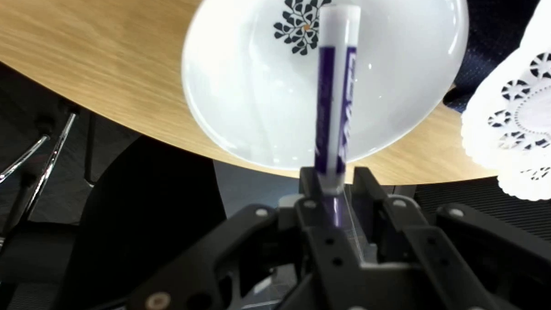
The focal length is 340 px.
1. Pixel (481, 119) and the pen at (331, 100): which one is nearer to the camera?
The pen at (331, 100).
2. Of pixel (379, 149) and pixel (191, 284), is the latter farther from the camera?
Nope.
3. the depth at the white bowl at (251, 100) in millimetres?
About 216 millimetres.
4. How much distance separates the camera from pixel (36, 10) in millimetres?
About 194 millimetres.
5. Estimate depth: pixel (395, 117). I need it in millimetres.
About 212 millimetres.
